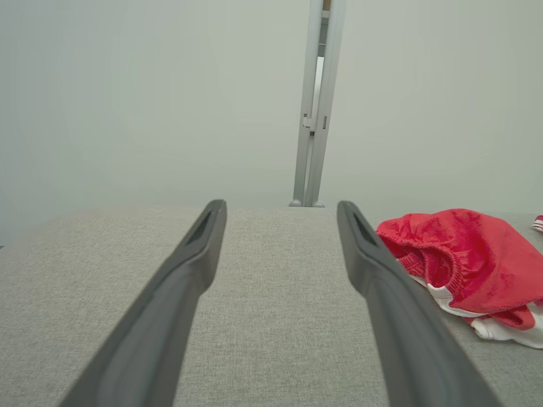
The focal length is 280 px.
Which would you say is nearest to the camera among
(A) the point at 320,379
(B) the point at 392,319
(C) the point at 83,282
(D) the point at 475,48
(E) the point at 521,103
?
(B) the point at 392,319

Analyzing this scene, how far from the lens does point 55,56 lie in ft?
2.127

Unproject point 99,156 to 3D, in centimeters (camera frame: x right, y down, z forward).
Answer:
(-48.6, -13.2, 76.6)

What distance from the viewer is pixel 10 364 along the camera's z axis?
0.228 meters

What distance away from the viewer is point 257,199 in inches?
33.95

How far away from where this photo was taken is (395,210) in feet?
2.971

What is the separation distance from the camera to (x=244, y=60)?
2.266 ft

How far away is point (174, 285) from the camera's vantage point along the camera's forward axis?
0.071m

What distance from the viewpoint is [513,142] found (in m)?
0.834

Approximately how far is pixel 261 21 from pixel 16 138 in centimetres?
72.9

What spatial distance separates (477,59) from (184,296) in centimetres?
96.8

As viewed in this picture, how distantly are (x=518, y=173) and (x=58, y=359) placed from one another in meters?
1.221

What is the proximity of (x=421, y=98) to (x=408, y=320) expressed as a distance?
2.803ft

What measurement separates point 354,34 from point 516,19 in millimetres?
450

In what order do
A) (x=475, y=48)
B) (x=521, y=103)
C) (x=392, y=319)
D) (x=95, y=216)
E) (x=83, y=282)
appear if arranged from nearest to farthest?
(x=392, y=319)
(x=83, y=282)
(x=95, y=216)
(x=475, y=48)
(x=521, y=103)

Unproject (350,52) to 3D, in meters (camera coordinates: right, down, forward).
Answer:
(0.205, -0.390, 0.691)

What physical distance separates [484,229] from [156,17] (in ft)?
2.537

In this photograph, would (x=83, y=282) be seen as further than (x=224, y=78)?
No

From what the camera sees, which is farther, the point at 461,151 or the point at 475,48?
the point at 461,151

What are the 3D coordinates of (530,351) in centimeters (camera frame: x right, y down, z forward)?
(25.7, 14.8, 26.3)

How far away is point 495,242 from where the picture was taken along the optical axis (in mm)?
294

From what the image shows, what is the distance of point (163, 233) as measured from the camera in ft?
1.363

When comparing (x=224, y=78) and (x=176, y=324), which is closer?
(x=176, y=324)
